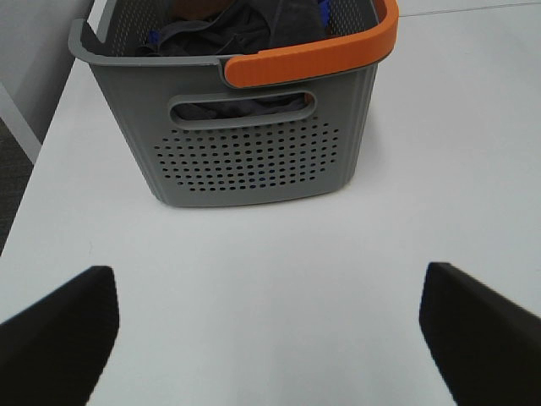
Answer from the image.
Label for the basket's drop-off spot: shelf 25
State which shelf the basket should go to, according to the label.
The basket should go to shelf 25.

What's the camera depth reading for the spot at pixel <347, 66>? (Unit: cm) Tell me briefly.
About 31.5 cm from the camera.

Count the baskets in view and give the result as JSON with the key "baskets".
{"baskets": 1}

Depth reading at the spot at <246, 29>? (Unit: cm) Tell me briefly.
57.0 cm.

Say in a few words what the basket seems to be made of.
Molded plastic

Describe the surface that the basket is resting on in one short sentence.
The basket is resting on a plain white surface.

